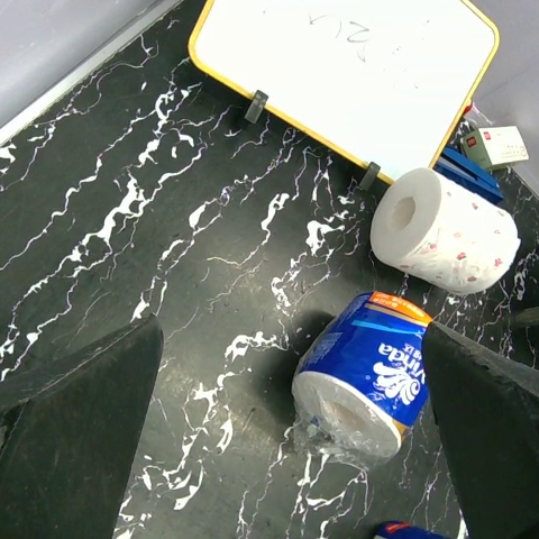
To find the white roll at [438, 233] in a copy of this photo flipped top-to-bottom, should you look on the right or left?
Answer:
right
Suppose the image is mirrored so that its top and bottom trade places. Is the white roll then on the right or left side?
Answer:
right
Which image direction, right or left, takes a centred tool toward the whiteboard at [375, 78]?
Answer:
right
